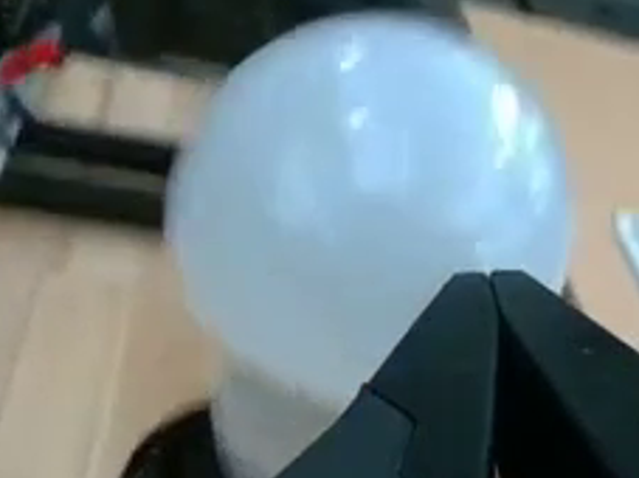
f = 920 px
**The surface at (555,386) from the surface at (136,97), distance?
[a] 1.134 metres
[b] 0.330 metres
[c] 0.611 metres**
[c] 0.611 metres

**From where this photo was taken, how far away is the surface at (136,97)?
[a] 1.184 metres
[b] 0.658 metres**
[b] 0.658 metres

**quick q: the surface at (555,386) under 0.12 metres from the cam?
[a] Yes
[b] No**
[a] Yes

